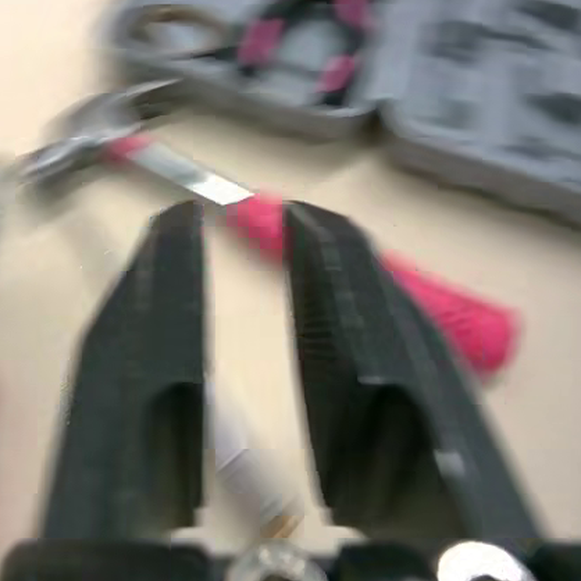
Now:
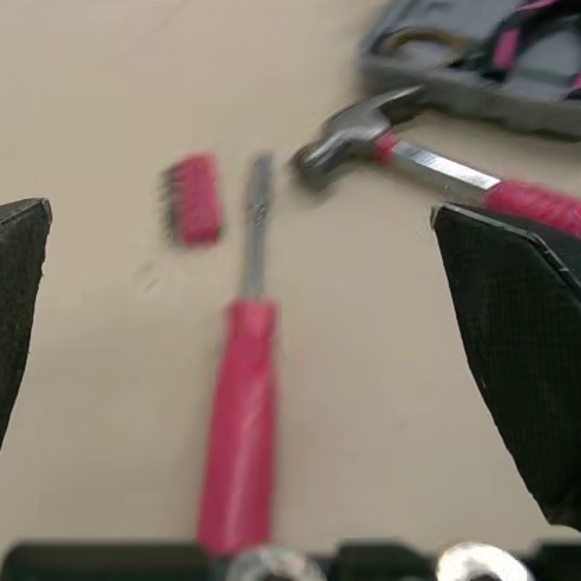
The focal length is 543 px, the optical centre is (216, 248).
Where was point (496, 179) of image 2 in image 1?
[243, 191]
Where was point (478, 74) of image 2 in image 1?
[235, 67]
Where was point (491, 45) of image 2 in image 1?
[248, 33]
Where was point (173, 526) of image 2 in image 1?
out of view
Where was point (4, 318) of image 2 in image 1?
on the gripper
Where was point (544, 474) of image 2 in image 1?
on the gripper
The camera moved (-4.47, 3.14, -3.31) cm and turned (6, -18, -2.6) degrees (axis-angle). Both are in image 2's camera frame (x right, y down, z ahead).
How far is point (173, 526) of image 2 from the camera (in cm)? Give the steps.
Match in image 1: out of view, so can't triangulate
Depth by eye: about 17.4 cm
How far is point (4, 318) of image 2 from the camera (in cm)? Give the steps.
Match in image 1: it moves with the camera, so can't triangulate
Depth by eye: about 7.6 cm
